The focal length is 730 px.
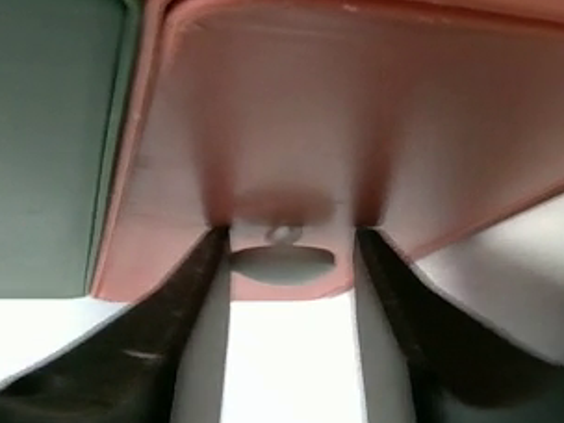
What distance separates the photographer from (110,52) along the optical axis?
8.3 cm

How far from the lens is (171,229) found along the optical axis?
148 mm

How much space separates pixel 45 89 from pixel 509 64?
57mm

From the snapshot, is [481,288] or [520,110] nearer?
[520,110]

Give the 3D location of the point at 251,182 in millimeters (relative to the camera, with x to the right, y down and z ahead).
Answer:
(-5, -5, 122)

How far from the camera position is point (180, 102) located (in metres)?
0.092

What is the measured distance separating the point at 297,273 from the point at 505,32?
0.093 metres

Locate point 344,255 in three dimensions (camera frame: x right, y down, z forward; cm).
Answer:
(1.4, 1.0, 16.8)

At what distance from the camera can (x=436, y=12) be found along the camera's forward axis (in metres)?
0.074

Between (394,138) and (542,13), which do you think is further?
(394,138)

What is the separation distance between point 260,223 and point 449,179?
4.0cm

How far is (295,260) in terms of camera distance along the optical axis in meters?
0.157

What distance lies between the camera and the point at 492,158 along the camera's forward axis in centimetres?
11.4

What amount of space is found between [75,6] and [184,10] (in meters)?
0.012

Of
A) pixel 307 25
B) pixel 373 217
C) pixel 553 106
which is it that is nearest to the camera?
pixel 307 25

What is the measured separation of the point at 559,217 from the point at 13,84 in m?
0.094

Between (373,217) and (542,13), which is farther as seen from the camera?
(373,217)

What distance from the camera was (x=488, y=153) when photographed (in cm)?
11.1

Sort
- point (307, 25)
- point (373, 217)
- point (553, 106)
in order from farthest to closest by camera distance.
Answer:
point (373, 217) → point (553, 106) → point (307, 25)

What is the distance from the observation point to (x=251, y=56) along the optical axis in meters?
0.081

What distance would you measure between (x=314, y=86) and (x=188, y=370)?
3.6 cm

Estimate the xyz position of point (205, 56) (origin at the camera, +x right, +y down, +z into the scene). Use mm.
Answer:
(-9, -17, 81)

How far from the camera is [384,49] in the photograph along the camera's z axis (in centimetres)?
8.0
